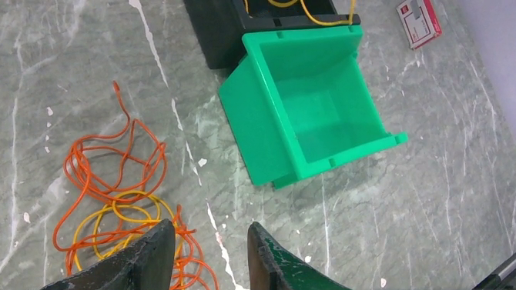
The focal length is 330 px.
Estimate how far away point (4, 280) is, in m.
0.219
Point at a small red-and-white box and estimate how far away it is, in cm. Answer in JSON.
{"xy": [425, 26], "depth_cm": 46.9}
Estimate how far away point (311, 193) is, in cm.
34.9
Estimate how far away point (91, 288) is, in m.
0.074
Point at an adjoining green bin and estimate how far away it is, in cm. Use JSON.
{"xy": [300, 111], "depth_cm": 36.4}
